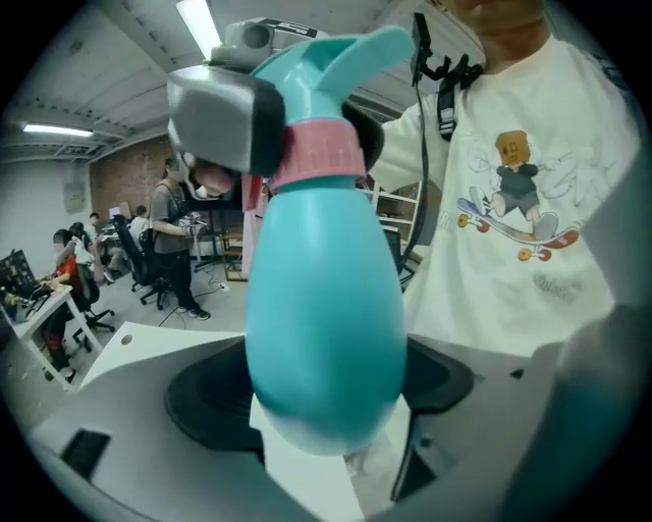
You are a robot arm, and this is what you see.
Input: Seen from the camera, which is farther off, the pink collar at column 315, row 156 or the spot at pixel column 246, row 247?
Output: The spot at pixel column 246, row 247
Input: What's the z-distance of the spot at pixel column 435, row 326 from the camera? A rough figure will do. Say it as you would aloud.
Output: One hundred sixty-four millimetres
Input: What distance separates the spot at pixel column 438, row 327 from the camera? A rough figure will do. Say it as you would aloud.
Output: One hundred fifty-nine millimetres
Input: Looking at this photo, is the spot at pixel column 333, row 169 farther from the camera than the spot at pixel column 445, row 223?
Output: No
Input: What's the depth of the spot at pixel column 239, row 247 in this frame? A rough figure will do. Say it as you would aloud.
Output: Two thousand one hundred seventy-nine millimetres
